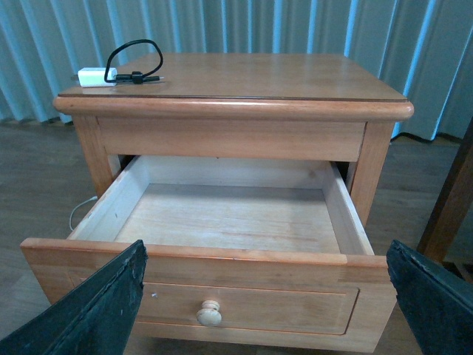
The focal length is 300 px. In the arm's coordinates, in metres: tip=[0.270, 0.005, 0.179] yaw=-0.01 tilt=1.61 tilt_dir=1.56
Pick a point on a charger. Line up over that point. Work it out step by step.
Charger: pixel (91, 77)
Going straight down, the gripper lands: below the picture
Gap right in the picture ≈ -0.221 m
Gap up in the picture ≈ 0.370 m
Picture right, in the arm's axes = (cos(yaw), sin(yaw)) = (cos(-0.01), sin(-0.01)) = (1.000, -0.010)
Picture up, in the arm's axes = (-sin(yaw), cos(yaw)) = (0.010, 1.000)
Move = gap right × picture right + gap up × picture up = -0.221 × (1.000, -0.010) + 0.370 × (0.010, 1.000) = (-0.217, 0.372) m
New position = tip + move = (0.270, 0.005) + (-0.217, 0.372) = (0.053, 0.377) m
Length of the move = √((-0.217)² + 0.372²) = 0.431 m
Lined up before the move (within 0.02 m)? 0.431 ≥ 0.02, so no
